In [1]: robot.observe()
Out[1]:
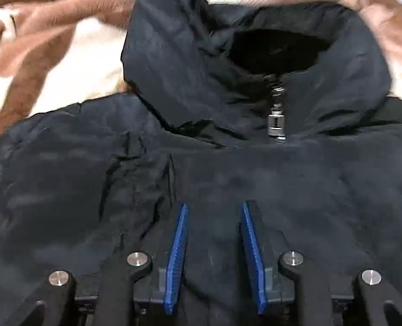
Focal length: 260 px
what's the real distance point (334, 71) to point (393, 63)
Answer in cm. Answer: 29.4
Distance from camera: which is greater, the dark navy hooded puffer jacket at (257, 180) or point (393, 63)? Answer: point (393, 63)
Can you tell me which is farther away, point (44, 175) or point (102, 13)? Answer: point (102, 13)
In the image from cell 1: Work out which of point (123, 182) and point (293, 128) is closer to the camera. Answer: point (123, 182)
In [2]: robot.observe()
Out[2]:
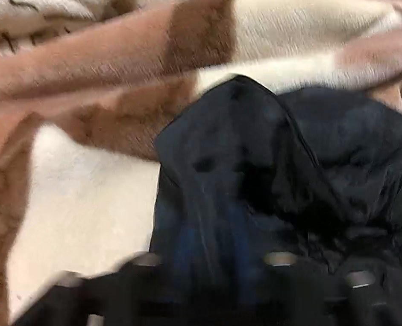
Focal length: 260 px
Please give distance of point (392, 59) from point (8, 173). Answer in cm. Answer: 37.0
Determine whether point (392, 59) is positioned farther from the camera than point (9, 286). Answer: Yes
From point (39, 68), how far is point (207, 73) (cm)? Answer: 15.8
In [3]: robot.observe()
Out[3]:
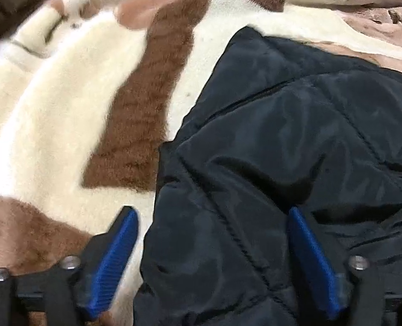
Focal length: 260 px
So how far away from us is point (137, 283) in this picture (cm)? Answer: 15.2
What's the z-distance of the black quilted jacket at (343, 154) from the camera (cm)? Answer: 11.7
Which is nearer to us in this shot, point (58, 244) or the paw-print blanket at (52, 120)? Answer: point (58, 244)
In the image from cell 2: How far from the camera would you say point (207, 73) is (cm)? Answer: 19.8
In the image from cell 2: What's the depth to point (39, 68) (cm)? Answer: 20.1
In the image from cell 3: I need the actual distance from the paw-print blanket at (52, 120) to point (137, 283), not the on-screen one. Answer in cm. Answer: 16.6
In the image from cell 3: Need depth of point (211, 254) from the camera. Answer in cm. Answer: 10.3
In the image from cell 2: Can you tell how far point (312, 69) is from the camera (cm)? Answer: 20.9
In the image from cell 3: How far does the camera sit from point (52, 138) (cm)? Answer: 21.0
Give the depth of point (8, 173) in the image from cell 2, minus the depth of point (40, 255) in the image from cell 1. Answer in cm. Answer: 5.1
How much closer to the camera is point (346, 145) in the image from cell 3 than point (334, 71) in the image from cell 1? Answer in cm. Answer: 9.9
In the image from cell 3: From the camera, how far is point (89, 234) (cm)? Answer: 17.1
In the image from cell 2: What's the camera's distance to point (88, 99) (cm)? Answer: 19.2
